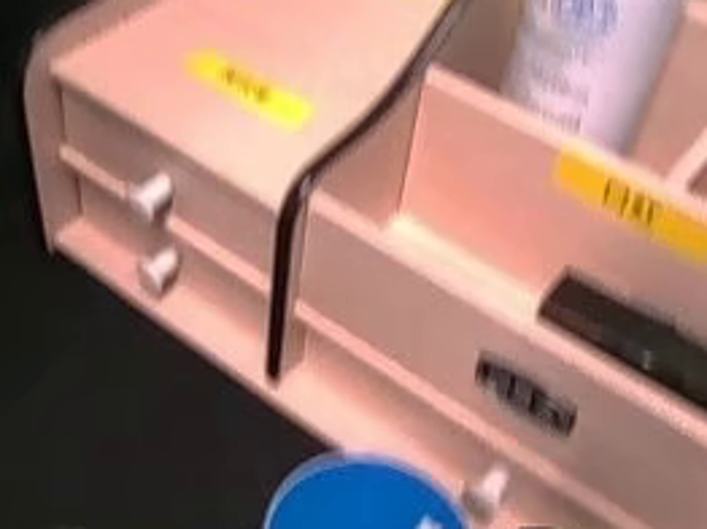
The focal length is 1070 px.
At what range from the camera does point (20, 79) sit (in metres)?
0.340

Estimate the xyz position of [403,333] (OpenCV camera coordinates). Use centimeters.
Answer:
(1.4, 2.0, 31.0)

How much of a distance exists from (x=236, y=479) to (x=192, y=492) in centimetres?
1.4

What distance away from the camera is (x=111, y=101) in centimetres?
33.7

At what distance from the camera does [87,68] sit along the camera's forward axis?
1.134 ft

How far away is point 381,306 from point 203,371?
0.087m

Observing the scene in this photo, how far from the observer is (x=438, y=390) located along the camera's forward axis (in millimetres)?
316

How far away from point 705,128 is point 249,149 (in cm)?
14.6

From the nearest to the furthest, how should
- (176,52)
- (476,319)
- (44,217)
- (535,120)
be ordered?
(476,319)
(535,120)
(176,52)
(44,217)

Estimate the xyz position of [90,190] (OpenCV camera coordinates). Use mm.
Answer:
(-97, -27, 382)

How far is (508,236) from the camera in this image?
13.44 inches

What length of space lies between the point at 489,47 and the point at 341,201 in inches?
3.12

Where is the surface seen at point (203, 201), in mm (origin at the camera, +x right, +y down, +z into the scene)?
(-48, -20, 337)

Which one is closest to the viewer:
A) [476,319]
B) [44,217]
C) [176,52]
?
[476,319]

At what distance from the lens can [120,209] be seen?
37.4 cm

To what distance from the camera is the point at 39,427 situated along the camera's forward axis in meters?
0.344

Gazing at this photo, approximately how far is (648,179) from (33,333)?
8.35 inches

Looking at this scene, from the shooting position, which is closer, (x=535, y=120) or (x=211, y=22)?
(x=535, y=120)

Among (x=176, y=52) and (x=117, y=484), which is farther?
(x=176, y=52)

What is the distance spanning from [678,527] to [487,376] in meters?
0.061

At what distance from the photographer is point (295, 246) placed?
312mm

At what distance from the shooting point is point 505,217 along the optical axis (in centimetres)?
33.8
